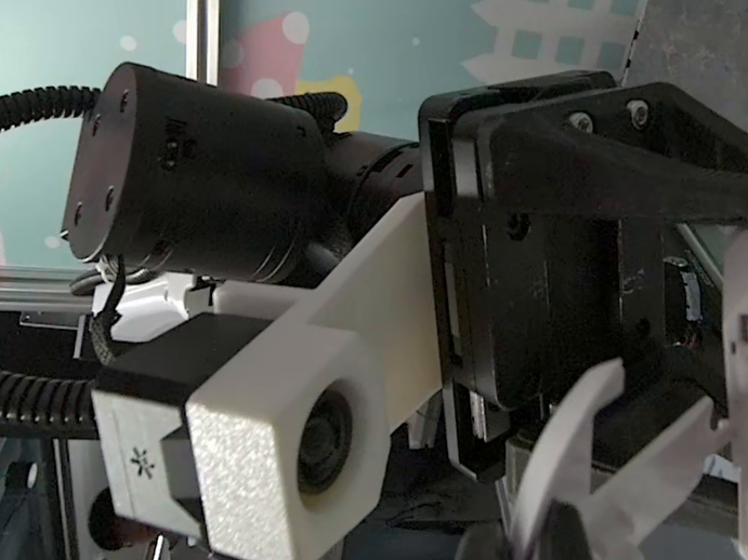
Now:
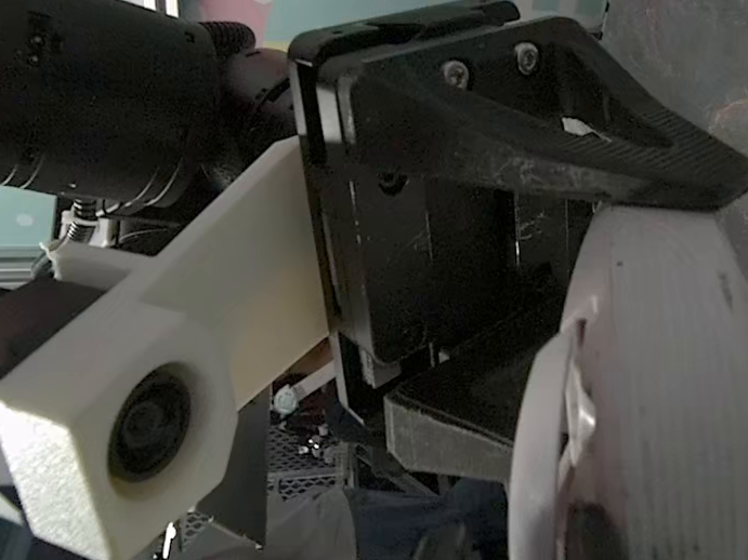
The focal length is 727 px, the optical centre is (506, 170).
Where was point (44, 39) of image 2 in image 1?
moved
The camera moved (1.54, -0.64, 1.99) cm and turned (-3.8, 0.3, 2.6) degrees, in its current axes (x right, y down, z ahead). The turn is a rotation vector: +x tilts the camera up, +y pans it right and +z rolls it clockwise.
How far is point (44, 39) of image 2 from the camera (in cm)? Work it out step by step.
In image 1: it moved, so can't triangulate
Depth ≈ 19.2 cm
